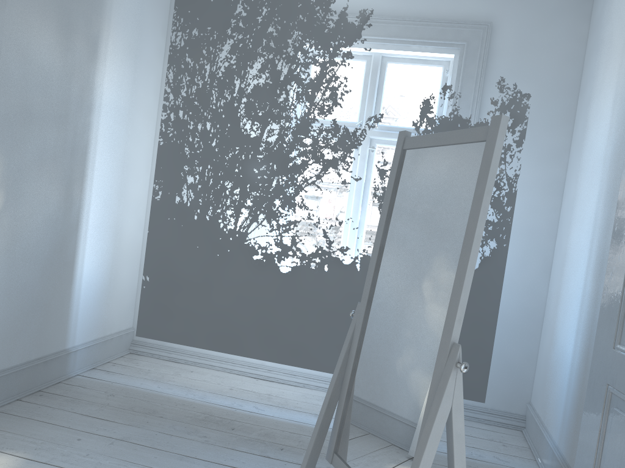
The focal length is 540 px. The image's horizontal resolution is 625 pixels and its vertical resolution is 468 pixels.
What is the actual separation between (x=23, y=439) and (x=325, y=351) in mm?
1584

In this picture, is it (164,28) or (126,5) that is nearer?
(126,5)

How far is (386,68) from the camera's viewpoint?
3682mm

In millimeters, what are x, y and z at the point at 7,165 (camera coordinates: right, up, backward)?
(-1476, 381, -2620)

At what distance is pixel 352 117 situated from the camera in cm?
376

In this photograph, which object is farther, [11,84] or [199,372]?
[199,372]

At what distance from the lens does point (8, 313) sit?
277 centimetres

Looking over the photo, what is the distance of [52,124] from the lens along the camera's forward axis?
9.45ft

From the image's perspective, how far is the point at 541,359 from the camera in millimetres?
3337

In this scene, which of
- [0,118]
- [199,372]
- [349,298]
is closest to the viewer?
[0,118]

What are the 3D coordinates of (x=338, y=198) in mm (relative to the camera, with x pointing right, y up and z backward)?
(182, 316, -3794)

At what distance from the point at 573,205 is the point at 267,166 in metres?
1.79

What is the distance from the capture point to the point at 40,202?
113 inches

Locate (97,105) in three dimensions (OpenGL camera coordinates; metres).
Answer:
(-1.28, 0.83, -3.23)

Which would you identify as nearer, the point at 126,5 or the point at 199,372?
the point at 126,5

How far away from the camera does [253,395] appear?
3404mm

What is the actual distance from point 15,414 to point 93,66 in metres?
1.95

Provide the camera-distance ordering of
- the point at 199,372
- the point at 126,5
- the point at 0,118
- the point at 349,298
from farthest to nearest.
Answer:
the point at 199,372 → the point at 126,5 → the point at 349,298 → the point at 0,118

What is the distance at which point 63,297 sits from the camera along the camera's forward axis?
3.18 m

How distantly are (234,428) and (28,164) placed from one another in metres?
1.73

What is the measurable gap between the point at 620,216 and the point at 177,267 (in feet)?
8.02

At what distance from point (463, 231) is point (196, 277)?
2209mm

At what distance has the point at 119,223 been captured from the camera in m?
3.65
